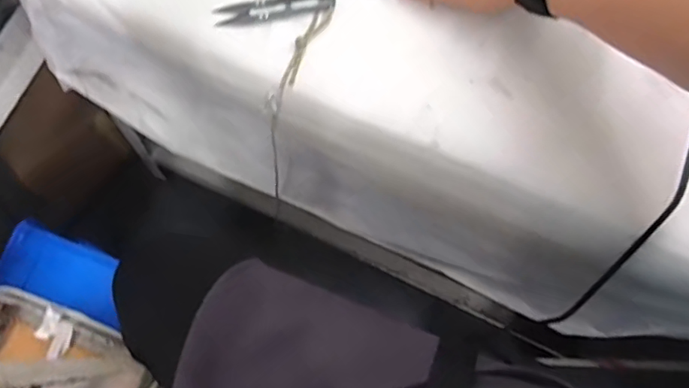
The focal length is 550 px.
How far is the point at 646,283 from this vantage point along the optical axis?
1.615ft

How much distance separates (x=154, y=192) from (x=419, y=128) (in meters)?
0.837

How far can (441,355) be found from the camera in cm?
45.2

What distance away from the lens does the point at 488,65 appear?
475 mm

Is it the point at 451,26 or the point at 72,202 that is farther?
the point at 72,202

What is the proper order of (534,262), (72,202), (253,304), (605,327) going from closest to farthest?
(253,304) → (534,262) → (605,327) → (72,202)

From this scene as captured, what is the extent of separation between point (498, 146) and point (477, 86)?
0.181 ft

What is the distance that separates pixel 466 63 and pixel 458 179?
0.324 feet

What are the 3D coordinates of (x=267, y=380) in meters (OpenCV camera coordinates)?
(-0.063, 0.151, 0.434)

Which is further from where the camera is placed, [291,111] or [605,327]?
[605,327]

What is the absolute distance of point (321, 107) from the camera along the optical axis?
467 mm

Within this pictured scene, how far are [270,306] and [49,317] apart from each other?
0.345 m

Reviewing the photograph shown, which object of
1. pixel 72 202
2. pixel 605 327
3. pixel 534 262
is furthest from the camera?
pixel 72 202

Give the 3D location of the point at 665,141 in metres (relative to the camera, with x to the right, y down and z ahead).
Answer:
(0.240, -0.039, 0.450)

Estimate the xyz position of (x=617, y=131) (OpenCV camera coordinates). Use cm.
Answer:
(21.0, -4.8, 46.0)

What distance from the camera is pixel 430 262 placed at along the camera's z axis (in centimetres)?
69.4

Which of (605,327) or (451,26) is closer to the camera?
(451,26)

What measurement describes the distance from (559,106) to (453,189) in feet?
0.345

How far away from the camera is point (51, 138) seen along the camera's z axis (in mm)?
997

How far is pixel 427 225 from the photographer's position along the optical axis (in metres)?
0.593

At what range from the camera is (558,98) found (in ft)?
1.548

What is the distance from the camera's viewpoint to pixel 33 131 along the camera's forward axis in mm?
969

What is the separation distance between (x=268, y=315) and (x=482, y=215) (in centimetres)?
21.0
